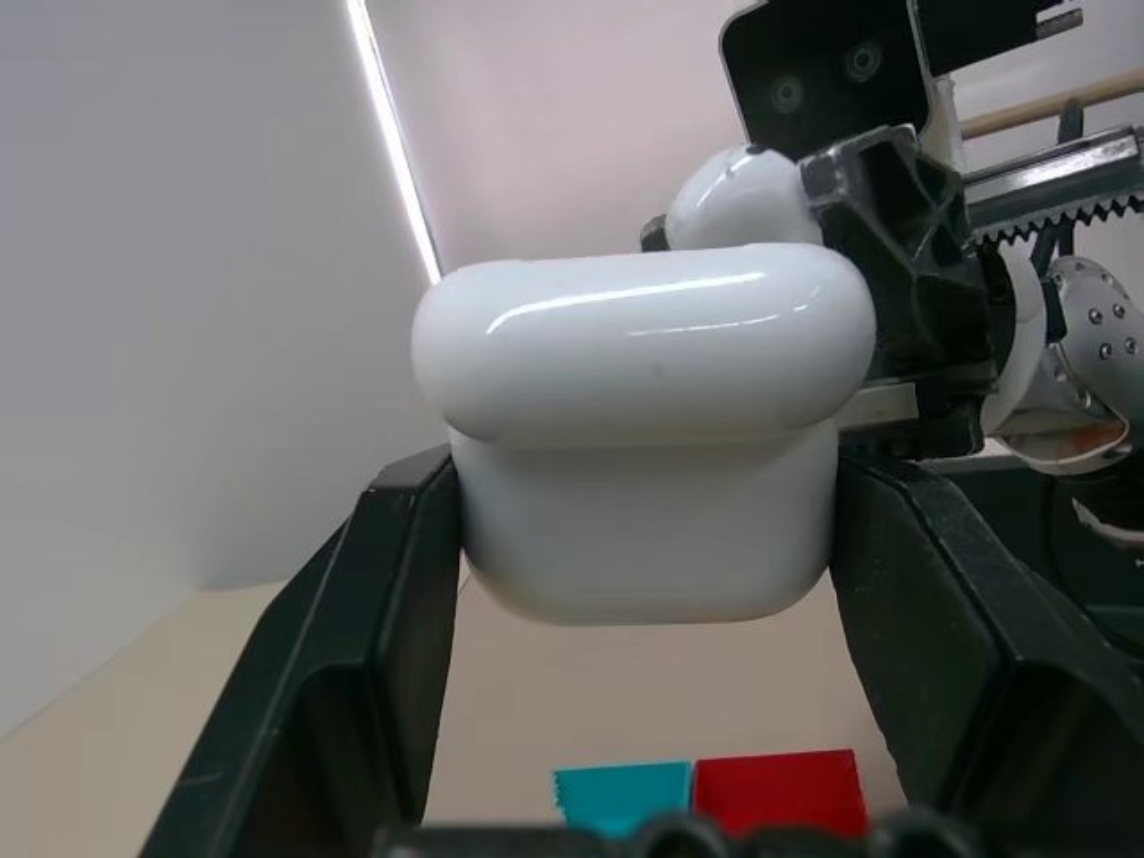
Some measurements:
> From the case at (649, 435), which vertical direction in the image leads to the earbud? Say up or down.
up
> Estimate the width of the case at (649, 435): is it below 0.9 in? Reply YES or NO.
NO
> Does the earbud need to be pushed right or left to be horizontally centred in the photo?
left
